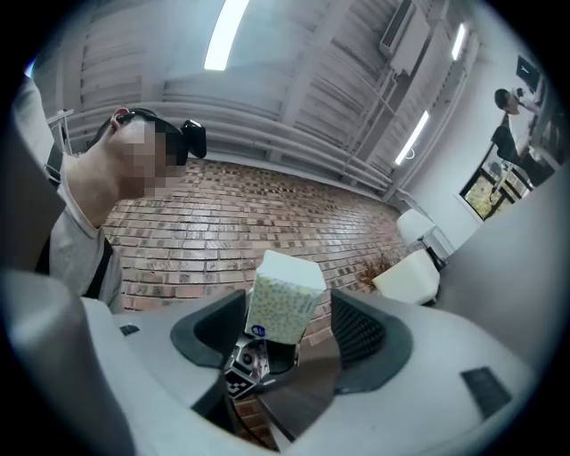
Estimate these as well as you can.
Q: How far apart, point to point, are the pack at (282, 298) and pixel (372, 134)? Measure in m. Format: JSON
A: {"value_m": 2.61}
